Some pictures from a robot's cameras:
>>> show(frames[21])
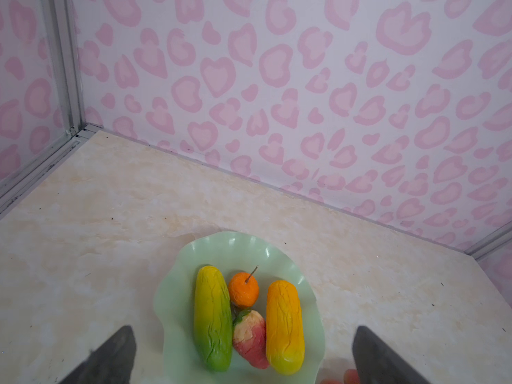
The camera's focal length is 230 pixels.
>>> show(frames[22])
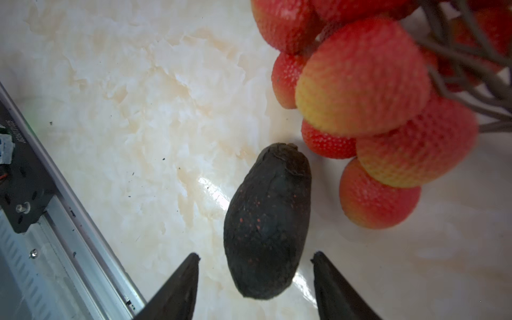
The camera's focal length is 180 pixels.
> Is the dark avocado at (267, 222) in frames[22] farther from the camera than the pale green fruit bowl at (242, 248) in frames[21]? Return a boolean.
False
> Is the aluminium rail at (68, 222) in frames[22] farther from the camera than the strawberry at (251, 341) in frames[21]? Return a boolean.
False
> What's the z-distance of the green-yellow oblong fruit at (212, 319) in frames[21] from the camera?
~296 millimetres.
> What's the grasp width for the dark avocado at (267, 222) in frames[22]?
~49 millimetres.
